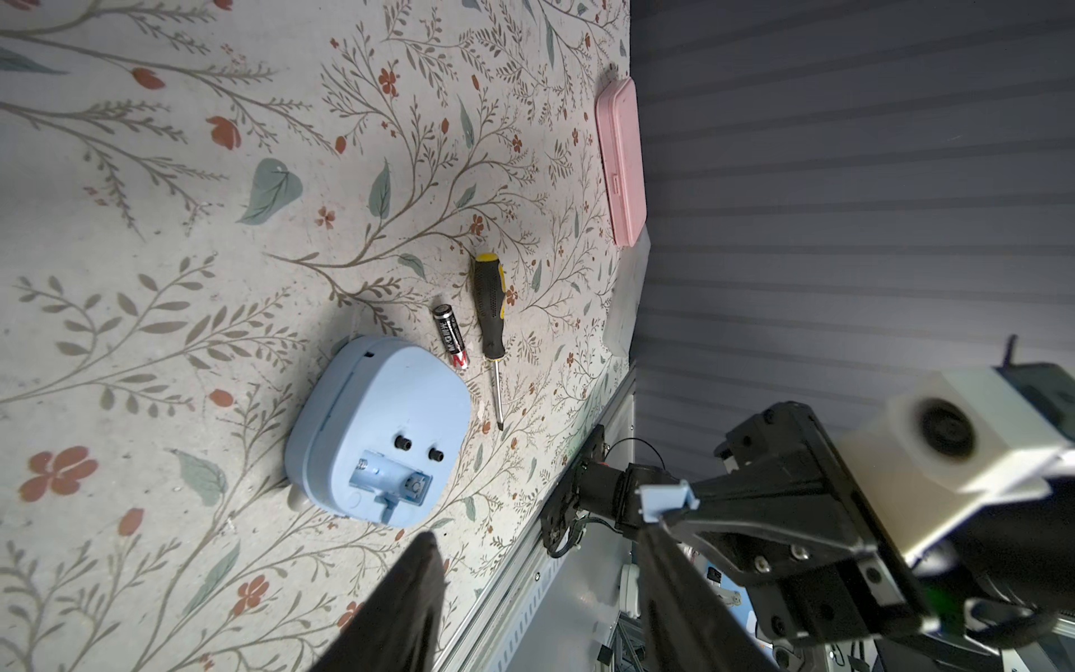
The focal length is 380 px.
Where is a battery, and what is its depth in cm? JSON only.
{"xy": [451, 337], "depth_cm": 27.0}
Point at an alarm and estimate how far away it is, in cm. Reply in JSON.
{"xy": [378, 430], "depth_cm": 18.8}
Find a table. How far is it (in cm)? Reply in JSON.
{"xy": [174, 325], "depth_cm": 14.6}
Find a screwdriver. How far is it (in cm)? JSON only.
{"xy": [489, 308], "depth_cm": 29.4}
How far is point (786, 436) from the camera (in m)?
0.193
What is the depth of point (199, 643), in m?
0.163
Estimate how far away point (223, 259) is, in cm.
15.8
